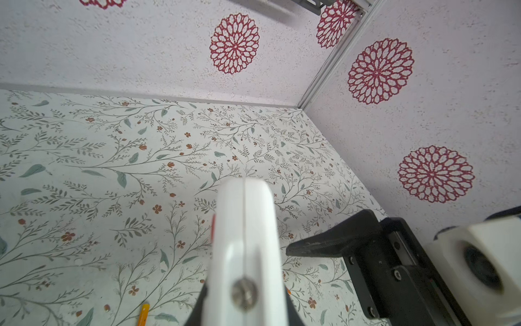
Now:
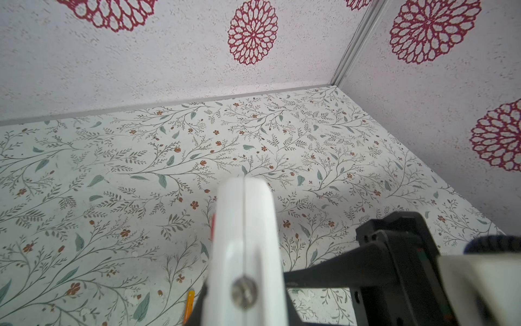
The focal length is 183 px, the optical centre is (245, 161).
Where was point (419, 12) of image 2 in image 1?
[371, 63]
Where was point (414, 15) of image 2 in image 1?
[367, 64]
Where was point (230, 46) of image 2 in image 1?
[212, 51]
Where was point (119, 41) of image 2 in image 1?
[87, 16]
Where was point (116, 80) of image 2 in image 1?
[75, 58]
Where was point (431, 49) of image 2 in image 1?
[377, 94]
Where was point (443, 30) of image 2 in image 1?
[386, 82]
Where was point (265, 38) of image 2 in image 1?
[246, 53]
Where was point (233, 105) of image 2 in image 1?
[207, 110]
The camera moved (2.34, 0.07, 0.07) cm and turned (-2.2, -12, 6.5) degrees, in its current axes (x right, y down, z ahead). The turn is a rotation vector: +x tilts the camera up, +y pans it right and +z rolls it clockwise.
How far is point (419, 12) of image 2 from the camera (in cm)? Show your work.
Same point in image 1: (371, 63)
Lens distortion: small, but non-square pixels can throw off triangulation
Depth ≈ 56.8 cm
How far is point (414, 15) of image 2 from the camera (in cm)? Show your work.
Same point in image 1: (367, 64)
Lens distortion: small, but non-square pixels can throw off triangulation
Depth ≈ 57.8 cm
